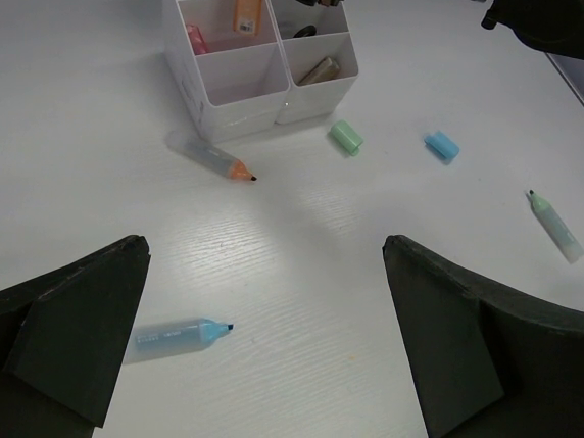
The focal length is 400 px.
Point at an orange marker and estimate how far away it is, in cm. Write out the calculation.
Location: (197, 149)
Opposite edges: (168, 134), (255, 180)
Apparent span = √((255 - 168)² + (180 - 134)²) = 98 px
Physical span ≈ 10.8 cm
Depth = focal length · physical span / apparent span = 400 · 10.8 / 98 = 44.1 cm
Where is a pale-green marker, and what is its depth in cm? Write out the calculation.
Location: (553, 224)
Opposite edges: (528, 191), (578, 258)
Apparent span = √((578 - 528)² + (258 - 191)²) = 84 px
Physical span ≈ 10.5 cm
Depth = focal length · physical span / apparent span = 400 · 10.5 / 84 = 50.0 cm
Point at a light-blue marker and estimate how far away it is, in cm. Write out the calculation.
Location: (174, 338)
Opposite edges: (174, 323), (180, 353)
Apparent span = √((180 - 174)² + (353 - 323)²) = 31 px
Physical span ≈ 2.6 cm
Depth = focal length · physical span / apparent span = 400 · 2.6 / 31 = 33.5 cm
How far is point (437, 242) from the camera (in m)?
0.477
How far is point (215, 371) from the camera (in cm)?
35.4
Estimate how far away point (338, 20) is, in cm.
46.4
